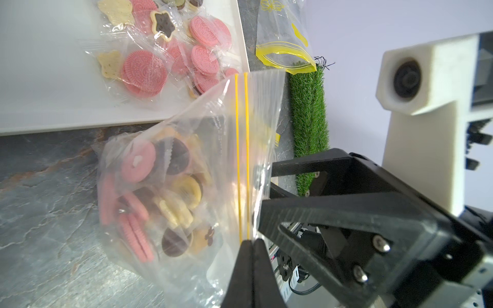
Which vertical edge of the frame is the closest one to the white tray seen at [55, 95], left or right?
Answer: left
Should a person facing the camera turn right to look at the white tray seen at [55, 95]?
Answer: yes
